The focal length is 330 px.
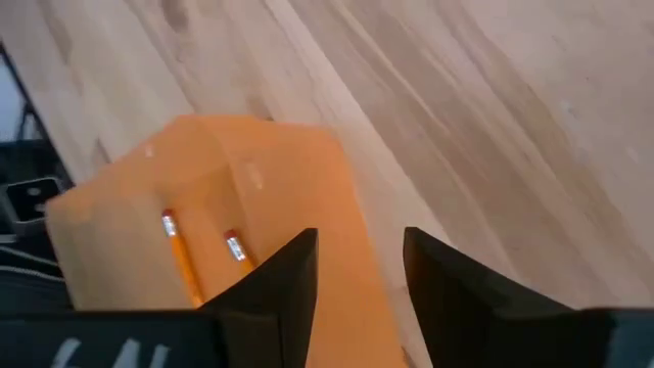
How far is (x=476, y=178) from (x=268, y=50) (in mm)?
114

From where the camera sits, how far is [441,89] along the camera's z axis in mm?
122

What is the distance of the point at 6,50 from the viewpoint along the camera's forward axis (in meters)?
0.364

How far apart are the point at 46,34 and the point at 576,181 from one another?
415mm

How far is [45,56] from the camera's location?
0.312 metres

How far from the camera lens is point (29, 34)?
0.322 meters

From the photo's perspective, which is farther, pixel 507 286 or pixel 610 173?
pixel 610 173

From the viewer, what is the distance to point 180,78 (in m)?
0.206

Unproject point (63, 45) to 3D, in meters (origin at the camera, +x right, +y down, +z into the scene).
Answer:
(-0.234, -0.121, 0.286)

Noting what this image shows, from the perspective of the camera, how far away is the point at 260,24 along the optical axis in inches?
6.39

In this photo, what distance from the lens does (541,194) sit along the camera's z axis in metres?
0.112

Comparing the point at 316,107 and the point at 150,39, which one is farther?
the point at 150,39

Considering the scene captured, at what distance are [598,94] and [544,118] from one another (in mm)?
15

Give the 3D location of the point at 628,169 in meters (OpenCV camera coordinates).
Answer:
(0.089, -0.005, 0.098)

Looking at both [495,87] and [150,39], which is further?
[150,39]

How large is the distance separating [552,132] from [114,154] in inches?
12.08

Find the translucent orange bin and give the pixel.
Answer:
(255, 184)

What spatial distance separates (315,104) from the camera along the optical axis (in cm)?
15.5
